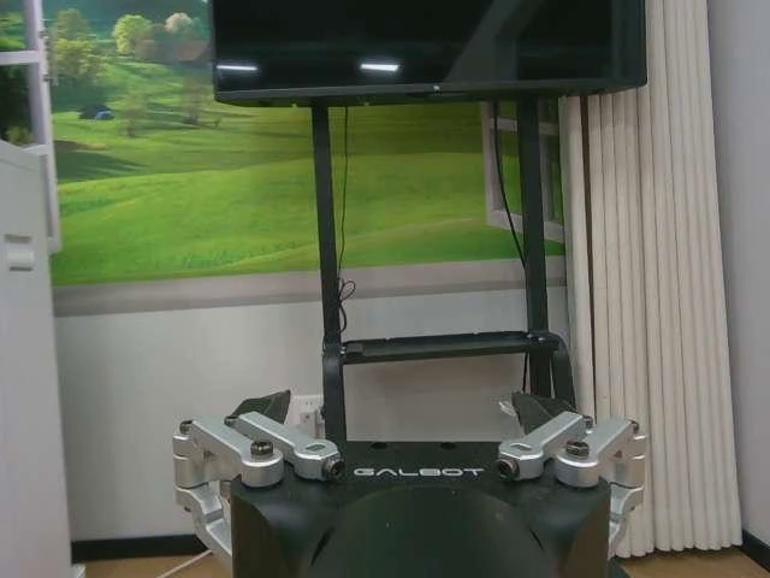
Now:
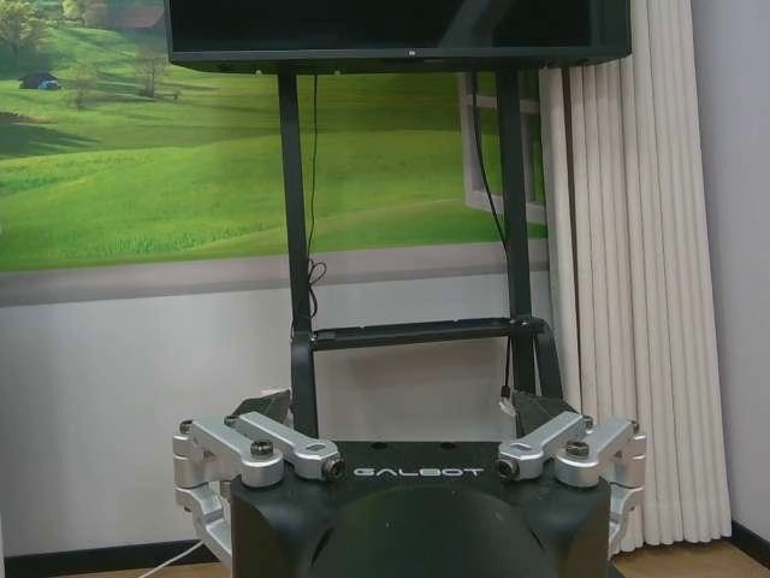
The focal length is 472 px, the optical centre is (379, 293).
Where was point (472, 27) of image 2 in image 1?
[493, 61]
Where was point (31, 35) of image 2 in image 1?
[89, 70]
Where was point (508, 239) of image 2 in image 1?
[526, 256]
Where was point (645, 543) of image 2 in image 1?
[656, 549]
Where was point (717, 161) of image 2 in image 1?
[732, 184]
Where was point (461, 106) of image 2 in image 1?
[483, 130]
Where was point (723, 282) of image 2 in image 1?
[736, 300]
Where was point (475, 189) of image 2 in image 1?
[496, 209]
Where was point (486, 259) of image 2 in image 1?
[505, 275]
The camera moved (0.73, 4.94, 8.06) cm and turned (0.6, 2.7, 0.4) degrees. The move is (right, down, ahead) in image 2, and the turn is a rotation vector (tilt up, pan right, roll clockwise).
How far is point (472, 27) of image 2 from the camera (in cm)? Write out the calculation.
Same point in image 1: (493, 61)
Lens distortion: small
Without the rotation = (493, 61) rotated by (-0.6, -2.7, -0.4) degrees = (468, 69)
Shift in y = 69 - 27 = 42 px
Pixels from centre = 69 - 293 = -224 px
Depth = (focal length × move down - pixels from centre × move ahead) / shift = (472 × 4.94 - (-224) × 8.06) / 42 = (2331.68 - (-1805.44)) / 42 = 4137.12 / 42 = 98.5 cm
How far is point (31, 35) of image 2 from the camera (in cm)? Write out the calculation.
Same point in image 1: (89, 70)
Lens distortion: small
Without the rotation = (89, 70) rotated by (-0.6, -2.7, -0.4) degrees = (57, 71)
Shift in y = 71 - 35 = 36 px
Pixels from centre = 71 - 293 = -222 px
Depth = (focal length × move down - pixels from centre × move ahead) / shift = (472 × 4.94 - (-222) × 8.06) / 36 = (2331.68 - (-1789.32)) / 36 = 4121 / 36 = 114.5 cm
